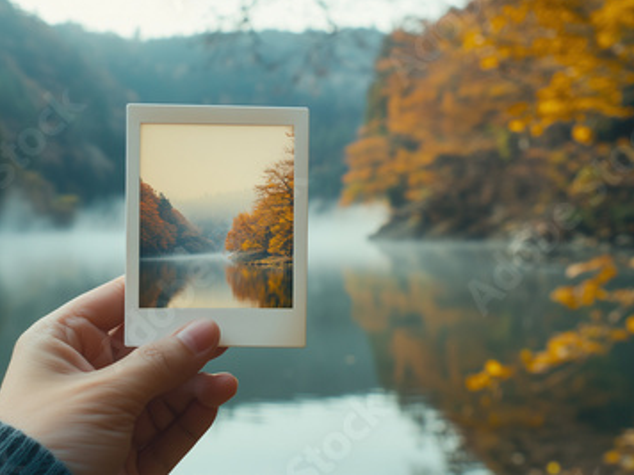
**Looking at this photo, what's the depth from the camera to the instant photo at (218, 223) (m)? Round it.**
0.35m.

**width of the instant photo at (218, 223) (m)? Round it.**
0.06m.

